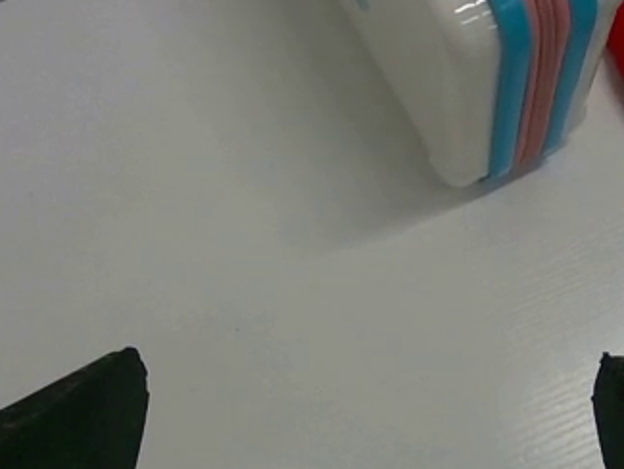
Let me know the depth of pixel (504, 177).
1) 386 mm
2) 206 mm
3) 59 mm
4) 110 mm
1
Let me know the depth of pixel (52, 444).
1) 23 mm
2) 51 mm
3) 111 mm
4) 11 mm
3
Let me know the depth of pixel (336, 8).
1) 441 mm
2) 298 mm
1
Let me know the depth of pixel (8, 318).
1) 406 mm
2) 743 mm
1
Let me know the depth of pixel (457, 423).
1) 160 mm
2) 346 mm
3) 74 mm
2
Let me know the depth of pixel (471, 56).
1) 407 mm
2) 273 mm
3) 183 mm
2
